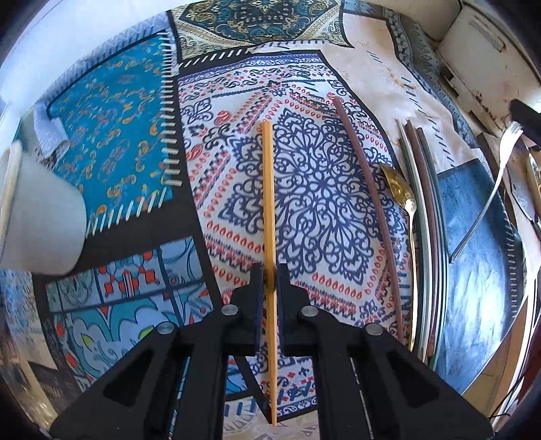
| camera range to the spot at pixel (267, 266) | 12.6 cm |
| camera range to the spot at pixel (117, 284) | 11.7 cm |
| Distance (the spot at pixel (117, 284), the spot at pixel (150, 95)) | 18.2 cm |
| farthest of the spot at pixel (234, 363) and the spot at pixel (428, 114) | the spot at pixel (428, 114) |
